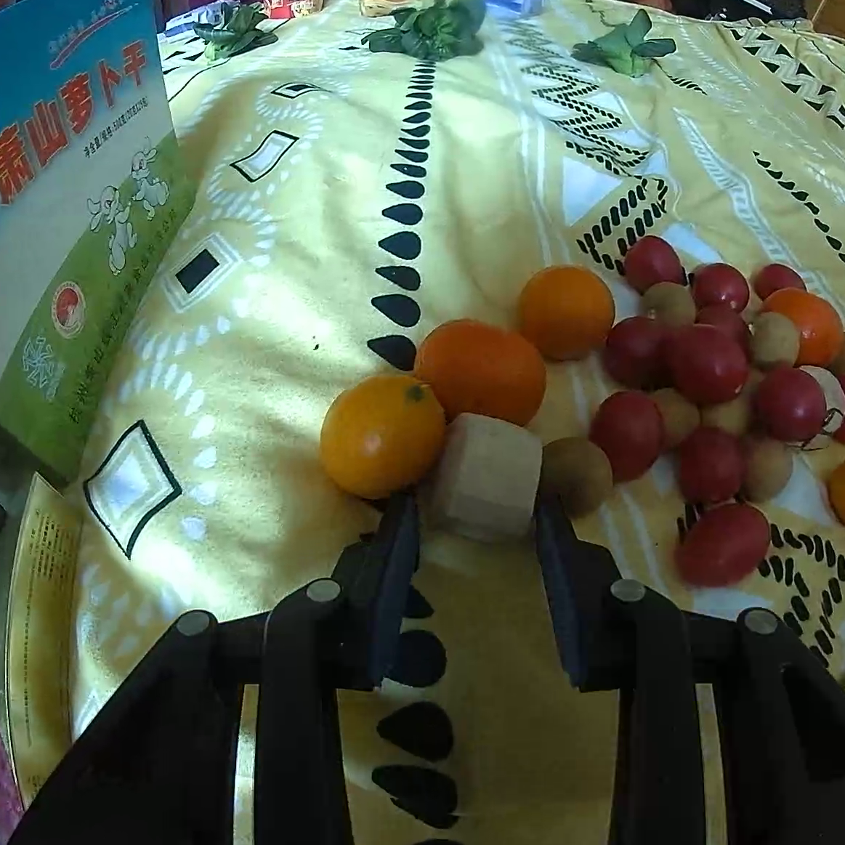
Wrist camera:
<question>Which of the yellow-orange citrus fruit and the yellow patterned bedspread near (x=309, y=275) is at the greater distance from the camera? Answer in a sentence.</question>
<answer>Of the yellow-orange citrus fruit and the yellow patterned bedspread, the more remote from the camera is the yellow patterned bedspread.</answer>
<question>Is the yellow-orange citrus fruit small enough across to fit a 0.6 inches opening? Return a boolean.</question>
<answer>false</answer>
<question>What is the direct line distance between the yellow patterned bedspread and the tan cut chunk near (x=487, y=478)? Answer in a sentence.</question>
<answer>From the yellow patterned bedspread to the tan cut chunk it is 4.3 inches.</answer>
